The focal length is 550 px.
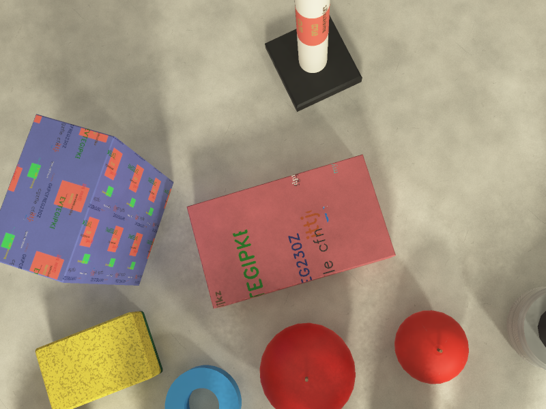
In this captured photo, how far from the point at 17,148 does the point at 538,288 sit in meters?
0.527

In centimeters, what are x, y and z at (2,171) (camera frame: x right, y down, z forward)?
(-27.9, -3.4, 56.8)

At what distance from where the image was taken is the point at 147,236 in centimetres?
52.1

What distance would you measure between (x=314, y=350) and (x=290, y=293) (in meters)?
0.088

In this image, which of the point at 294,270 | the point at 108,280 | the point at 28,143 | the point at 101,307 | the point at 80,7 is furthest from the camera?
the point at 80,7

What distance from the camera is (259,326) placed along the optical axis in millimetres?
523

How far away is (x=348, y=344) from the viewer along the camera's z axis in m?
0.514

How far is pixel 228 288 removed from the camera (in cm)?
49.3

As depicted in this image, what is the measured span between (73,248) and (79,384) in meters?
0.175

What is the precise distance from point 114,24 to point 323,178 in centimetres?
28.4

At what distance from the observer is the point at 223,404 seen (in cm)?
49.6

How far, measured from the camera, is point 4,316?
1.783ft

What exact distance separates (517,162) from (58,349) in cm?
46.3

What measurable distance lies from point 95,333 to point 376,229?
270 millimetres

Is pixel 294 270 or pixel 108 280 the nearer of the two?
pixel 108 280

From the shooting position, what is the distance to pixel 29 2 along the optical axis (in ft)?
1.956

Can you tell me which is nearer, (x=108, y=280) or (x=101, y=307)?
(x=108, y=280)

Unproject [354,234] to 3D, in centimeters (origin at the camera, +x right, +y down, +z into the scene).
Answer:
(7.3, 2.7, 49.2)

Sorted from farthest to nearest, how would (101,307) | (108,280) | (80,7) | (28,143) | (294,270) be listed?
(80,7)
(101,307)
(294,270)
(108,280)
(28,143)

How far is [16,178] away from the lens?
0.389 metres

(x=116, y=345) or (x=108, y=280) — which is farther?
(x=116, y=345)

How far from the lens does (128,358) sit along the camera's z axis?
49.1cm

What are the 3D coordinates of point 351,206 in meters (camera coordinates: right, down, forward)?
(0.071, 0.002, 0.496)
